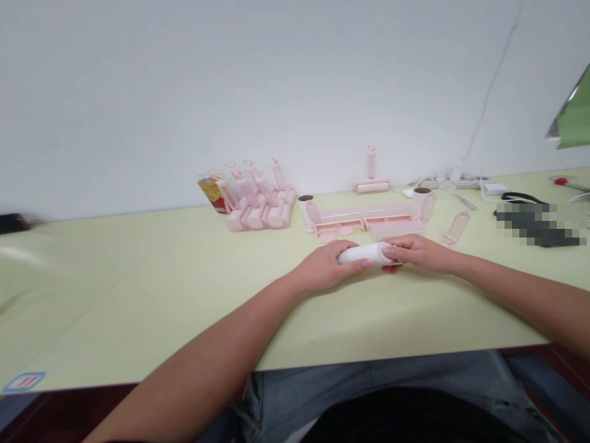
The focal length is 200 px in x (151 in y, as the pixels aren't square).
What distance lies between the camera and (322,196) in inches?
27.36

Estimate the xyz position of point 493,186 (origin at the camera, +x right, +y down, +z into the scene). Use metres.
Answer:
(0.592, -0.141, 0.485)

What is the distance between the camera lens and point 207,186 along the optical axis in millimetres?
669

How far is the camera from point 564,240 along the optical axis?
0.279 m

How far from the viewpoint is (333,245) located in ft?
1.086

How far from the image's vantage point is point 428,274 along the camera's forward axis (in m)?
0.307

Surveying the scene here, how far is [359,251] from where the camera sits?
32.6 centimetres

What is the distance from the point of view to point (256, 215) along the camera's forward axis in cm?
57.2

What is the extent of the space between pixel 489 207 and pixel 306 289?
1.785 ft

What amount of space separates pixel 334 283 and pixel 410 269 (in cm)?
15.7

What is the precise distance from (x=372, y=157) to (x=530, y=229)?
0.465 metres

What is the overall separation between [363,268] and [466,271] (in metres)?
0.144

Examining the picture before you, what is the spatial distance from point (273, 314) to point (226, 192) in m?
0.420

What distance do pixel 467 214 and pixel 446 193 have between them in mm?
274

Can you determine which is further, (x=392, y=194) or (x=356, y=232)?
(x=392, y=194)

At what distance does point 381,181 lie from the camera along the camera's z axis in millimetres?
633

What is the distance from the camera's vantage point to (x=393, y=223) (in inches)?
18.11

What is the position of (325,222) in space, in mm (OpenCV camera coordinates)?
(80, 4, 512)

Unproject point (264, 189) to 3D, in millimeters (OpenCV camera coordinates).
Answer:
(-73, -109, 554)
